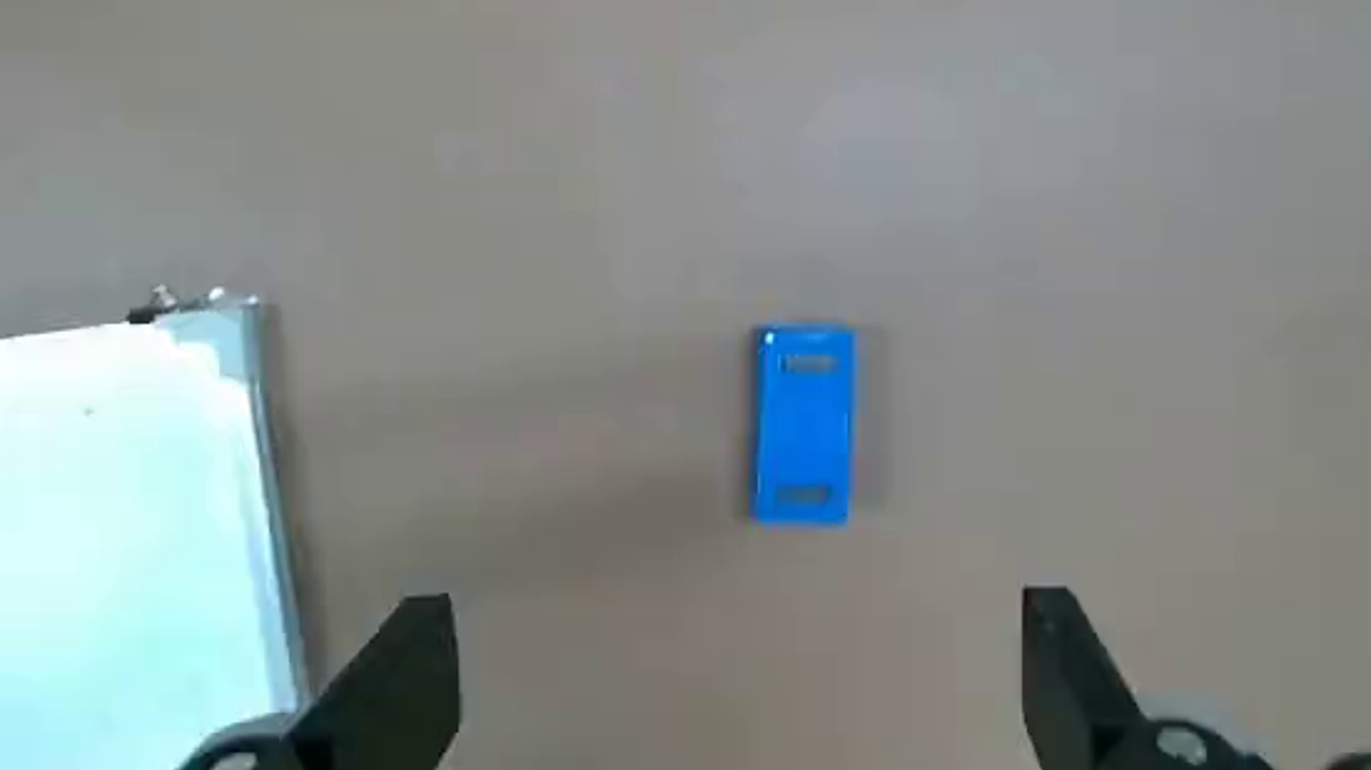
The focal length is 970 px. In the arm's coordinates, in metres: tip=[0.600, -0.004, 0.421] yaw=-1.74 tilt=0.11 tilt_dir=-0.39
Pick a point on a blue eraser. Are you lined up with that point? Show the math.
Blue eraser: at (806, 360)
Spot straight below the gripper: (772, 349)
Gap right in the picture ≈ 0.019 m
Gap up in the picture ≈ -0.006 m
Picture right, in the arm's axes = (cos(yaw), sin(yaw)) = (cos(-1.74), sin(-1.74)) = (-0.168, -0.986)
Picture up, in the arm's axes = (-sin(yaw), cos(yaw)) = (0.986, -0.168)
Move = gap right · picture right + gap up · picture up = 0.019 · (-0.168, -0.986) + (-0.006) · (0.986, -0.168) = (-0.009, -0.018) m
Target = tip + move = (0.600, -0.004) + (-0.009, -0.018) = (0.591, -0.022) m
Distance to move = √((-0.009)² + (-0.018)²) = 0.02012 m
Lined up (within 0.02 m)? 0.02012 ≥ 0.02, so no
